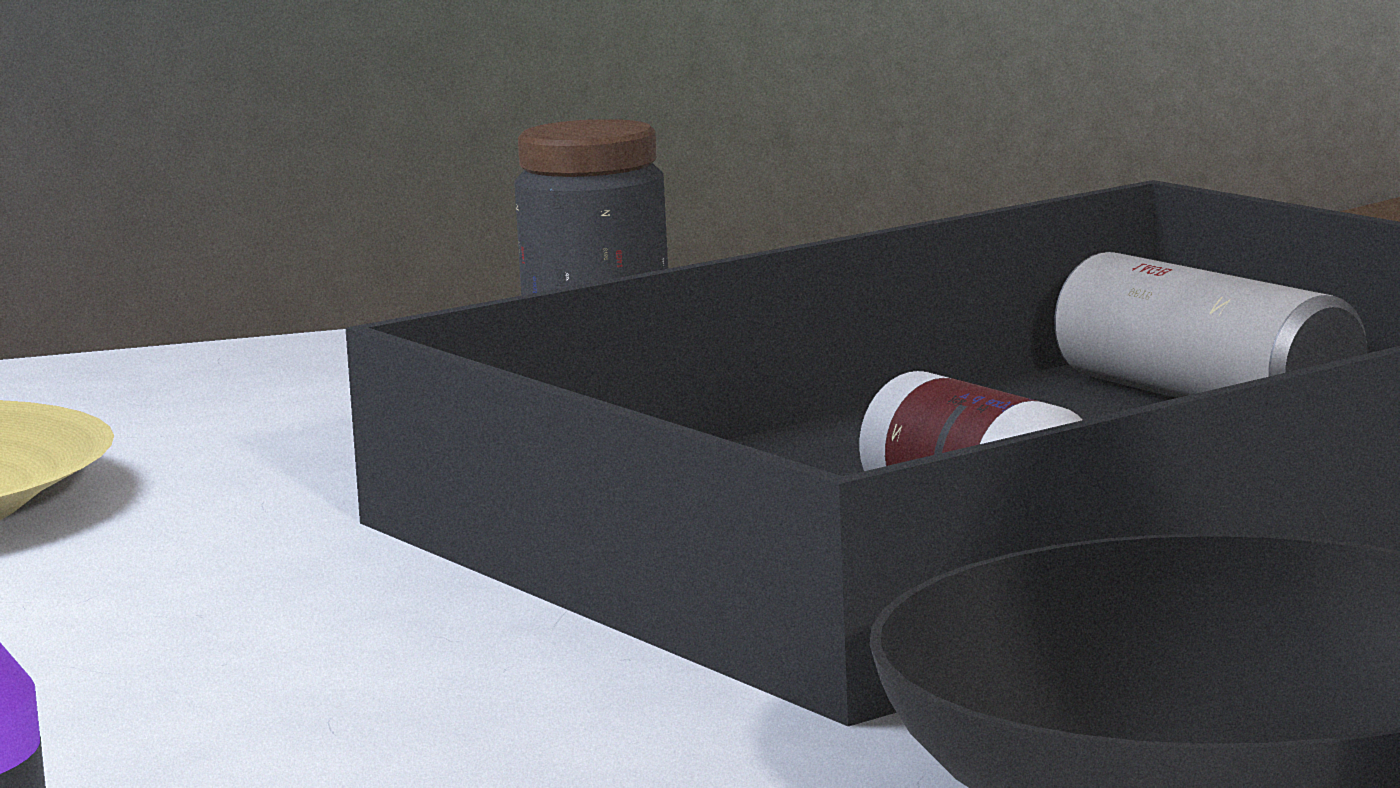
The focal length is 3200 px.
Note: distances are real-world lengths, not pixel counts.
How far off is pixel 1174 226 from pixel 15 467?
499mm

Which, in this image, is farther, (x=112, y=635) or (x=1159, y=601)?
(x=112, y=635)

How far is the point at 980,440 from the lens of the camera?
110.8 cm

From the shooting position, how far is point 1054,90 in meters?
4.98

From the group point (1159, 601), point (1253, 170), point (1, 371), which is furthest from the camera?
point (1253, 170)

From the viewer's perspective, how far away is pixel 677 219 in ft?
14.81

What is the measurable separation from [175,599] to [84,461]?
13.3 centimetres

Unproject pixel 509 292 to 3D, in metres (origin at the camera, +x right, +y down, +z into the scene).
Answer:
(-0.259, -0.138, 4.339)

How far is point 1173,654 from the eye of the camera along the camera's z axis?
0.94 metres

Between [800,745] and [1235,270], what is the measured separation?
48.4 centimetres

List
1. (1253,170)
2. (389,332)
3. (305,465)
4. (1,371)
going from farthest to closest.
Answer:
1. (1253,170)
2. (1,371)
3. (305,465)
4. (389,332)

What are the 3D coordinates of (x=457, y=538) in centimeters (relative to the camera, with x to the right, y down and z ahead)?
(-8.6, 5.1, 113.2)

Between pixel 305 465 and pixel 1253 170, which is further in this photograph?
pixel 1253 170

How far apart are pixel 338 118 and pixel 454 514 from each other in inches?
119.41

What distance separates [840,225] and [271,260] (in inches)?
39.21

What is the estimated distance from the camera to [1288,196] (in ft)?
17.70

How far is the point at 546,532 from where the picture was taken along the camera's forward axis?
1080 mm

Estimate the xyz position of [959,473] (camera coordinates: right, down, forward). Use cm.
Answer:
(7.8, 2.4, 96.0)

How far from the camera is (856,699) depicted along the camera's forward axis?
95.2cm

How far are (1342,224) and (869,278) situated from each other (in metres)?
0.19

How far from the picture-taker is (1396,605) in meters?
0.92

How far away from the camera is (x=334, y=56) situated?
4.09 m

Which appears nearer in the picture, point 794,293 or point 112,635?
point 112,635
